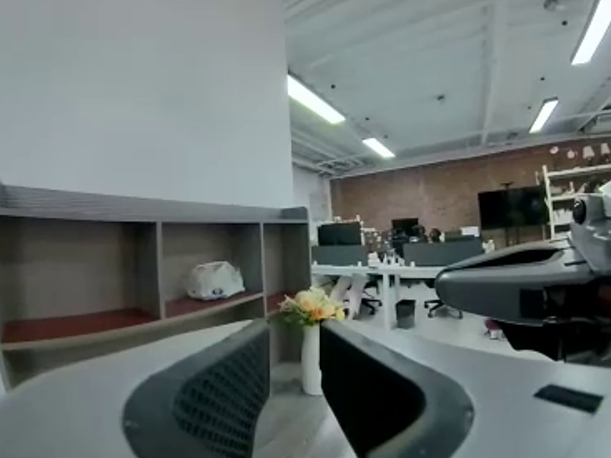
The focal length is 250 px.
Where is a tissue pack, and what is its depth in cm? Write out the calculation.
Pixel: (212, 282)
Edges: (184, 283), (242, 277)
Size in pixels = sqrt((242 - 184)**2 + (283 - 277)**2) = 58 px
True size ~ 15.8 cm
Distance from the camera = focal length * true size / size in pixels = 250 * 15.8 / 58 = 68.1 cm
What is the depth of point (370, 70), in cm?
247.4
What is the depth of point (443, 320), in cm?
256.4
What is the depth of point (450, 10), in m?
1.54
